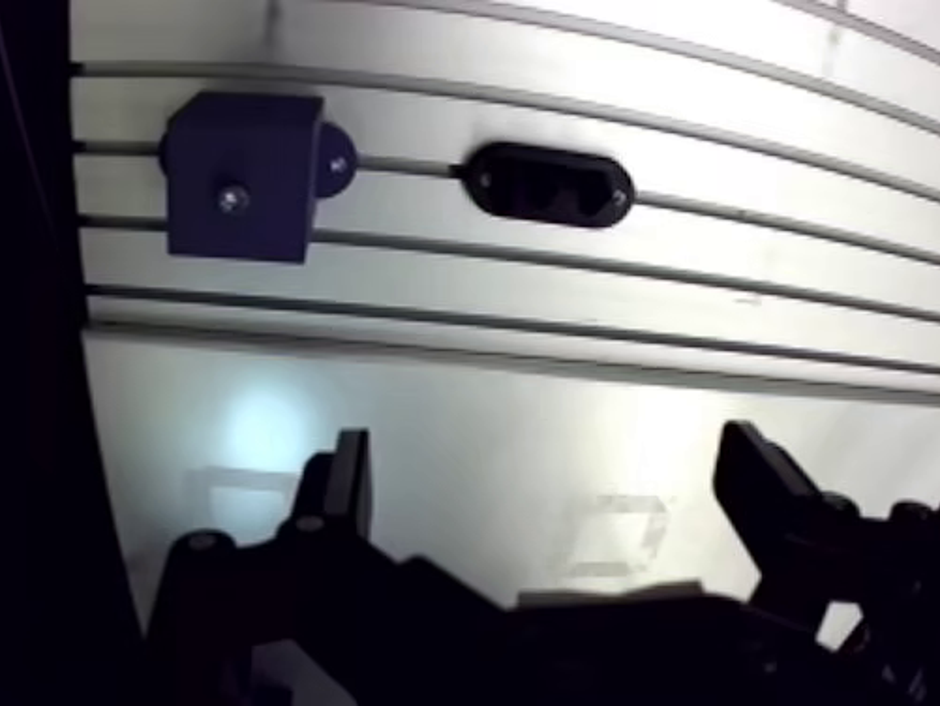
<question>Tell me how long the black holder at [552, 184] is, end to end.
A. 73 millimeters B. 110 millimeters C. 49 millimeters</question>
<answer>B</answer>
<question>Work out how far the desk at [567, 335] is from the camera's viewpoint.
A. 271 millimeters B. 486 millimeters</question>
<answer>B</answer>
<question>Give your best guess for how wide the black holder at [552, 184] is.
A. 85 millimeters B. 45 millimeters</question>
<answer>B</answer>
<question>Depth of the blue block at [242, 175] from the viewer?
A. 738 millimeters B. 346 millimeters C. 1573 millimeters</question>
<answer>B</answer>
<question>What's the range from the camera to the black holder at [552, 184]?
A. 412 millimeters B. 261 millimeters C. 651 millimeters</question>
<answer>A</answer>
